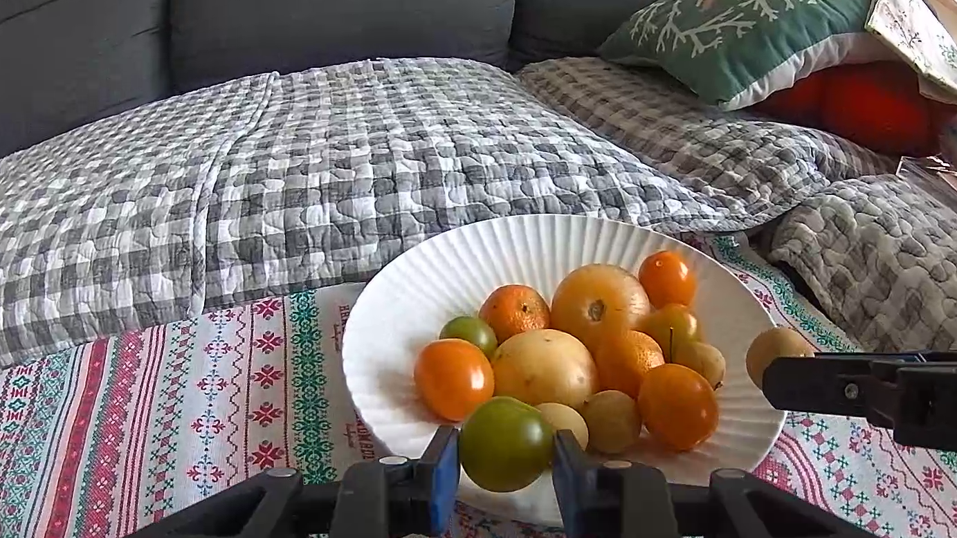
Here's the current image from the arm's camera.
> Grasp planning: width of the small round green tomato at [506, 442]? Roughly is fine.
0.03 meters
> Checking: how far is the white ribbed plate at [436, 283] from my camera right now? Roughly is fine.
0.28 meters
> Find the distance between the small brown round fruit at [775, 342] and the camera. Roughly is fine.
0.17 meters
> In this picture, how far from the camera is the small round green tomato at [506, 442]? Roughly is fine.
0.14 meters
